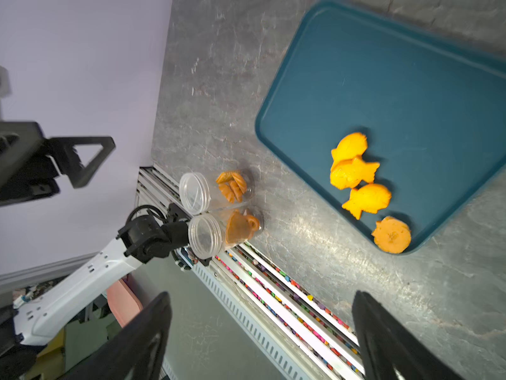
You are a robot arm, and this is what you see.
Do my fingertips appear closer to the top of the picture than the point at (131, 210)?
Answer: No.
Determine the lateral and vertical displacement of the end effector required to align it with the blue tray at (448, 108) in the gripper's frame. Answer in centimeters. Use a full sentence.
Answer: The in-plane displacement from the gripper axis to the blue tray at (448, 108) amounts to 21.0 cm right and 5.2 cm up.
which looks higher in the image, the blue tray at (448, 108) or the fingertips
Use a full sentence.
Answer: In the image, the blue tray at (448, 108) appears higher than the fingertips.
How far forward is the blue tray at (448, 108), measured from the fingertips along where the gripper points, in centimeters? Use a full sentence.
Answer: The remaining forward travel before the fingers are even with the blue tray at (448, 108) is 19.0 cm.
